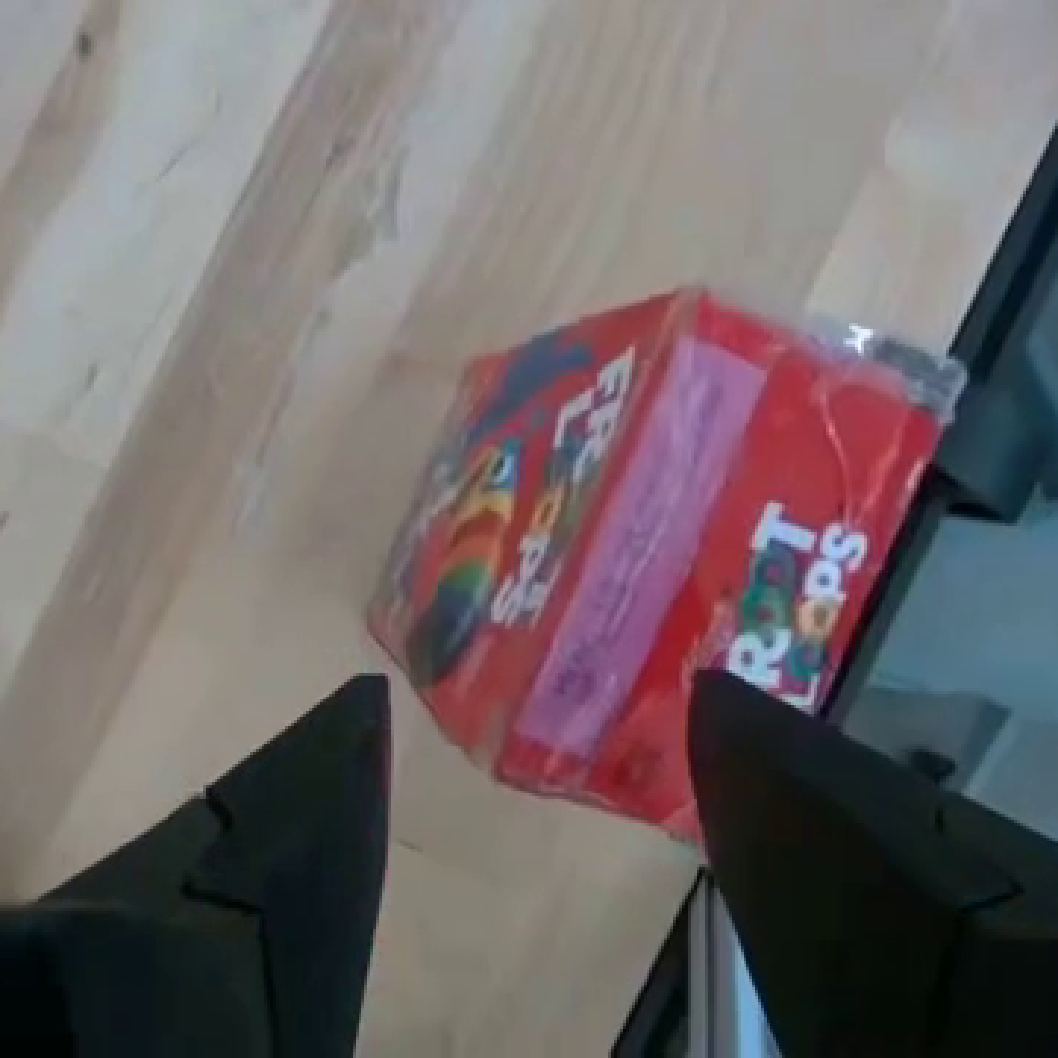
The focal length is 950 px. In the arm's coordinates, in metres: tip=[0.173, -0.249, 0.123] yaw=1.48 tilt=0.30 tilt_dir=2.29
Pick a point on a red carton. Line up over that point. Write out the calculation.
Red carton: pixel (656, 545)
Where the gripper would land: (498, 671)
Gap right in the image ≈ 0.020 m
Gap up in the image ≈ 0.016 m
Image right, in the arm's axes = (cos(yaw), sin(yaw)) = (cos(1.48), sin(1.48)) = (0.091, 0.996)
Image up, in the arm's axes = (-sin(yaw), cos(yaw)) = (-0.996, 0.091)
Move = gap right × image right + gap up × image up = 0.020 × (0.091, 0.996) + 0.016 × (-0.996, 0.091) = (-0.014, 0.021) m
Goal = tip + move = (0.173, -0.249) + (-0.014, 0.021) = (0.159, -0.228) m
Distance to move = √((-0.014)² + 0.021²) = 0.025 m
Lined up before moving (within 0.02 m)? 0.025 ≥ 0.02, so no
